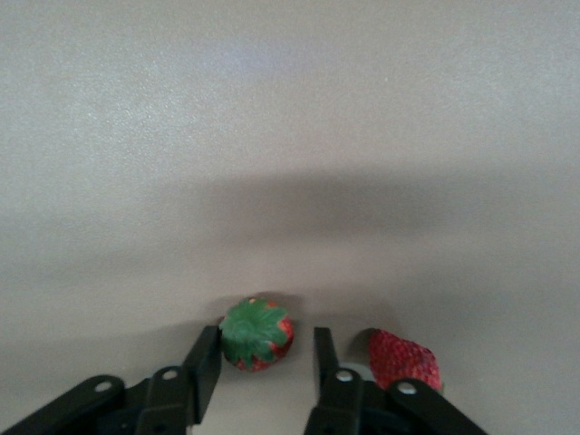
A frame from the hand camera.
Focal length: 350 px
> Checking: how far is the surface at <181, 106> from my camera right now in mm?
~149 millimetres
> Distance from camera to the surface at <437, 321> minus distance to the surface at <159, 78>: what is it in mm?
~28 millimetres
> As seen in the photo, which lies farther from the camera: the surface at <161, 44> or the surface at <555, 377>?
The surface at <555, 377>
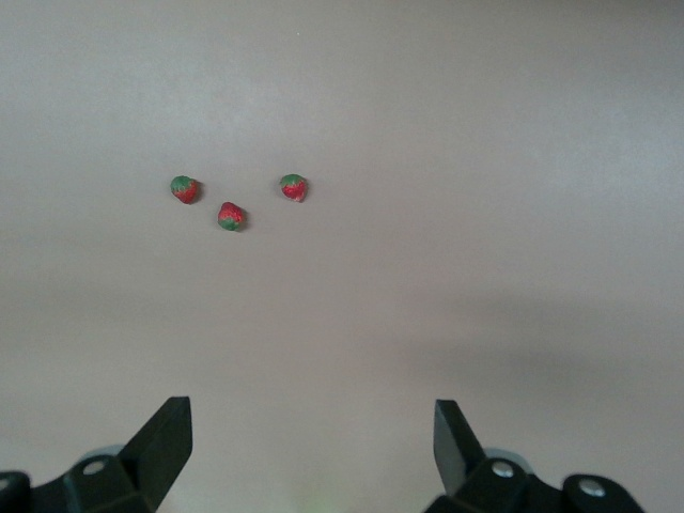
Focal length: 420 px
> Checking: how far is the surface at <254, 326> from my camera right now in mm?
~593 millimetres
> As seen in the photo, which lies farther from the camera: the surface at <331, 420> or the surface at <512, 137>?
The surface at <331, 420>
